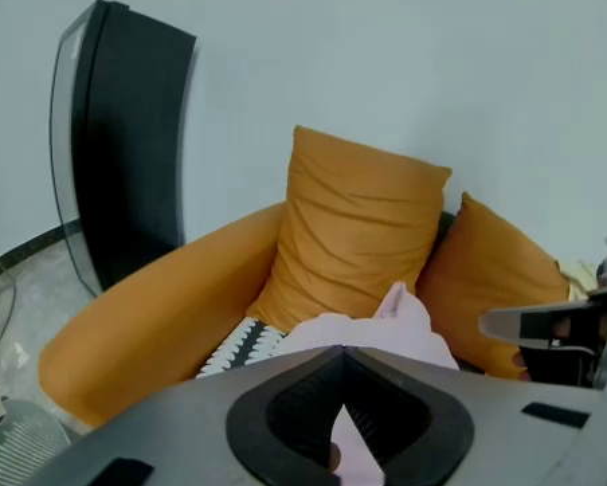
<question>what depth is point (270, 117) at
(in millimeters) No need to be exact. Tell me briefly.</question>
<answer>About 581 millimetres from the camera.</answer>
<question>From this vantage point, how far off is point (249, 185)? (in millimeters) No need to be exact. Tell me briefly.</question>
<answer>It's 704 millimetres away.</answer>
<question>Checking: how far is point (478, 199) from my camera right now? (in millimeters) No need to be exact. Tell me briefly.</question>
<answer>It's roughly 432 millimetres from the lens.</answer>
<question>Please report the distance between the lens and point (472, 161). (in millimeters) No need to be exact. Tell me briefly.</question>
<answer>409 millimetres from the camera.</answer>
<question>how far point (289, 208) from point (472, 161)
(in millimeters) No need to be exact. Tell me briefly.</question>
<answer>About 495 millimetres.</answer>
